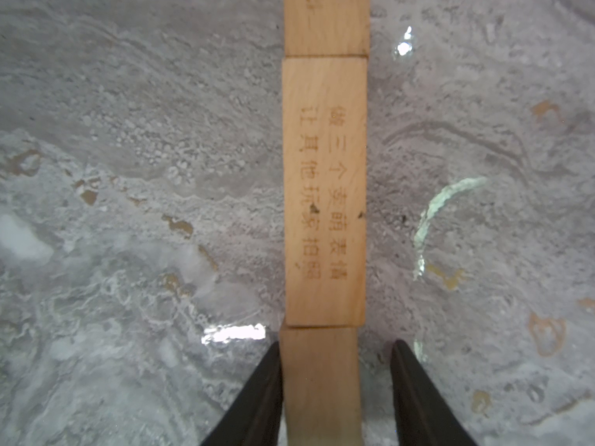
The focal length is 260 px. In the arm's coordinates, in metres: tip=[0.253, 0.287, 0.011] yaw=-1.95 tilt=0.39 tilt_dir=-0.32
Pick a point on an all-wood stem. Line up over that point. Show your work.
All-wood stem: at (326, 189)
Where the gripper would land: (337, 357)
Offset right in the image ≈ -0.003 m
Offset up in the image ≈ 0.057 m
Image right, in the arm's axes = (cos(yaw), sin(yaw)) = (cos(-1.95), sin(-1.95)) = (-0.370, -0.929)
Image up, in the arm's axes = (-sin(yaw), cos(yaw)) = (0.929, -0.370)
Move = offset right · image right + offset up · image up = -0.003 · (-0.370, -0.929) + 0.057 · (0.929, -0.370) = (0.054, -0.018) m
Goal = tip + move = (0.253, 0.287) + (0.054, -0.018) = (0.307, 0.269) m
Distance to move = √(0.054² + (-0.018)²) = 0.057 m
Already lined up (within 0.02 m)? 0.057 ≥ 0.02, so no
